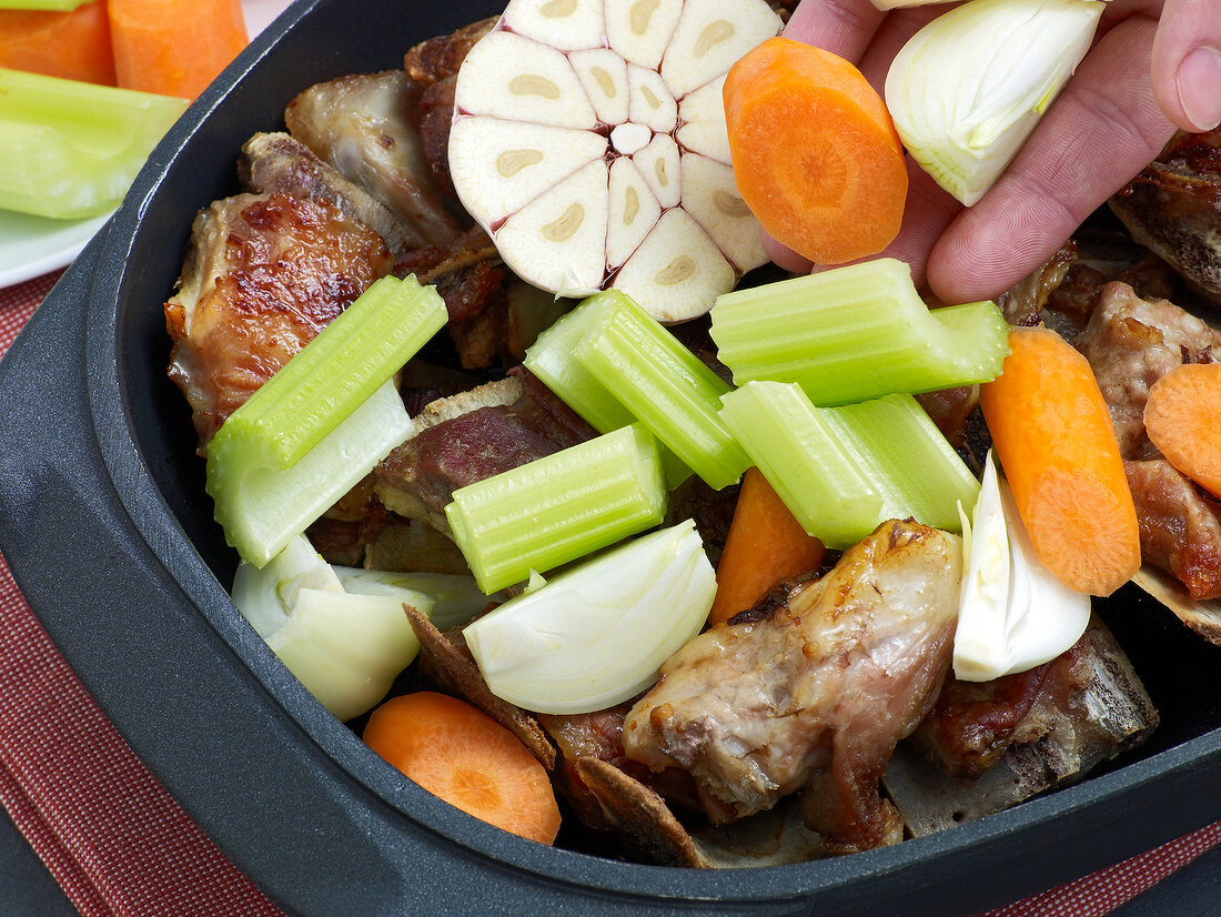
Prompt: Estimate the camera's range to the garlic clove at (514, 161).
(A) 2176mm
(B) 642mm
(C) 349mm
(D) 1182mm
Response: (C)

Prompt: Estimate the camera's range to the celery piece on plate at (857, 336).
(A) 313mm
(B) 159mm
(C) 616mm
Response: (A)

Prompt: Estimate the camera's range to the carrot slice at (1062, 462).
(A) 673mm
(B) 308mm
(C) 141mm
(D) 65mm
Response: (B)

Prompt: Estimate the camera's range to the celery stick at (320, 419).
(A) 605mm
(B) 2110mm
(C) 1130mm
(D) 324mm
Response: (D)

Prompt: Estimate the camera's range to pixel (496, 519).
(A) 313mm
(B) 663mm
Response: (A)

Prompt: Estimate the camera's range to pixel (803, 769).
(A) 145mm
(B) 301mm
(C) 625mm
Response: (B)

